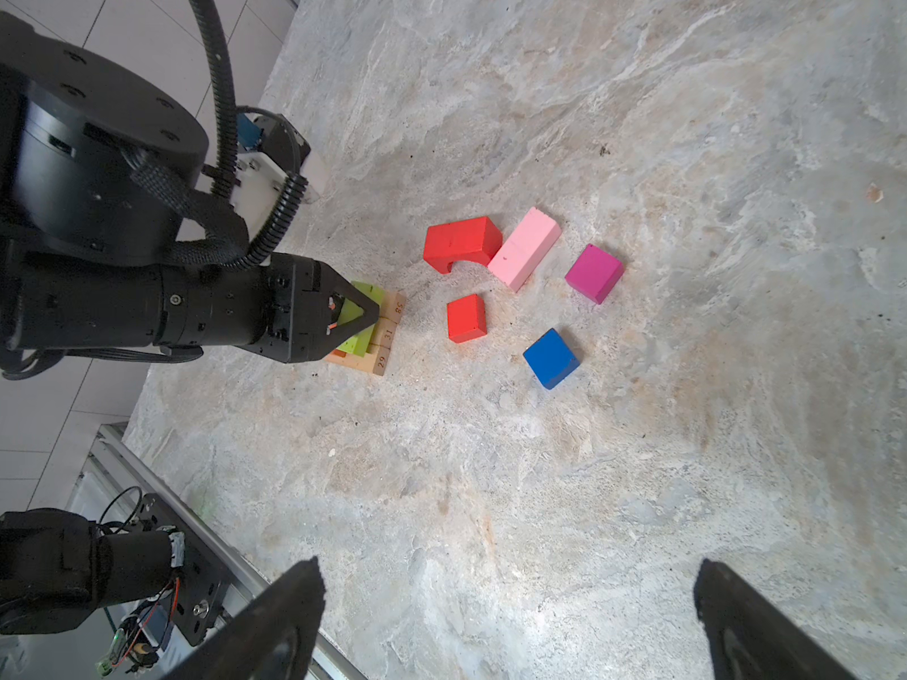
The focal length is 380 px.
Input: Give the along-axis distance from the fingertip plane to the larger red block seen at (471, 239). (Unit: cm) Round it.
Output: 26 centimeters
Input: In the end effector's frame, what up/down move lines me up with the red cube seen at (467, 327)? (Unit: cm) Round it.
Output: down 3 centimeters
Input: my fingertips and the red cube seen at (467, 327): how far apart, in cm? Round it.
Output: 24 centimeters
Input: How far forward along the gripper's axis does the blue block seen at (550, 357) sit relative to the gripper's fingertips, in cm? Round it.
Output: 19 centimeters
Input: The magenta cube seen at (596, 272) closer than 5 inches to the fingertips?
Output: no
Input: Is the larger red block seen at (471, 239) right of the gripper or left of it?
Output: left
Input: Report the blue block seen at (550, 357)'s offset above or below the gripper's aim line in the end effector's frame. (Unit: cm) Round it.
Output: down 3 centimeters
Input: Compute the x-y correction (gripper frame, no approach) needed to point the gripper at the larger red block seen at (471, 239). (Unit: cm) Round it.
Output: left 3 centimeters; up 3 centimeters
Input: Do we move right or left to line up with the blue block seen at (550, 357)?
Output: right
